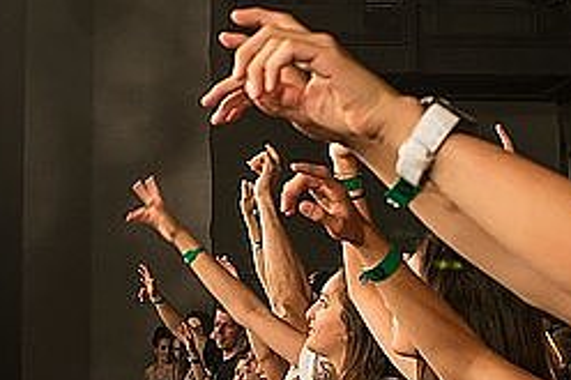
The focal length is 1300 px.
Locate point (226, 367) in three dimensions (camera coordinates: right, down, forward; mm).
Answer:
(-298, 898, 6551)

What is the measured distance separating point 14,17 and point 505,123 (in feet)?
10.6

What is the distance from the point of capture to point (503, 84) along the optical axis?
648cm

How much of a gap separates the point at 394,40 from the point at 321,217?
16.2 ft

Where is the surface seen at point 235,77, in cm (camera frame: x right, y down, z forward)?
(-4, -9, 105)

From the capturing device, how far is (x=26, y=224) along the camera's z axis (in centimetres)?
809

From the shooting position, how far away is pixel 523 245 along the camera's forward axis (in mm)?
879

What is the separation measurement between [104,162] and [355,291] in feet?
21.1

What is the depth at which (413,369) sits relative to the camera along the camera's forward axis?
180cm

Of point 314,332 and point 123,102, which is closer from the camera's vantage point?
point 314,332

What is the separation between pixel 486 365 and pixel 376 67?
4855 mm

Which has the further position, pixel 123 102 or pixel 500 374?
pixel 123 102

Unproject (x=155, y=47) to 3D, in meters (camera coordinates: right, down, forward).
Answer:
(-0.82, -0.89, 8.26)

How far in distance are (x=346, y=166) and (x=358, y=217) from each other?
2.3 inches

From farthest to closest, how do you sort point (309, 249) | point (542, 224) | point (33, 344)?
point (33, 344) → point (309, 249) → point (542, 224)

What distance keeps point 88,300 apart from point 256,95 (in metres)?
7.15

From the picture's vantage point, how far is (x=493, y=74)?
6.35 m

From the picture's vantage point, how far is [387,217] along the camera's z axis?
6.27 metres

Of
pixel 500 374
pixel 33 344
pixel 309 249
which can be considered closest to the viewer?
pixel 500 374

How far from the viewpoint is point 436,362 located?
57.9 inches

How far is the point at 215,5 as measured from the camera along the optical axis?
7508mm

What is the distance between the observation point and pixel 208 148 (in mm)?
7952

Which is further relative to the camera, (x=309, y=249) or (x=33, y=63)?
(x=33, y=63)
